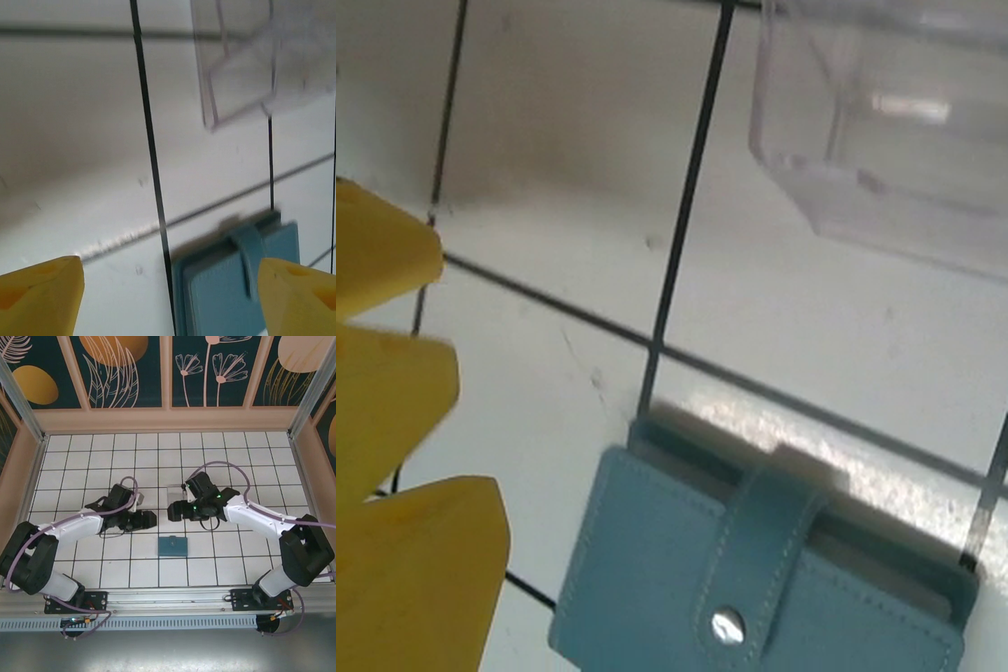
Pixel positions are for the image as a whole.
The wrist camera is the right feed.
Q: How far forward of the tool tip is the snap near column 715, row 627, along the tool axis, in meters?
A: About 0.05m, forward only.
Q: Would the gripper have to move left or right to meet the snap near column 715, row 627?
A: Left for the snap near column 715, row 627.
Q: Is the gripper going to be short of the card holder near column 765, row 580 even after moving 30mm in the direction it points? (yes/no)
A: yes
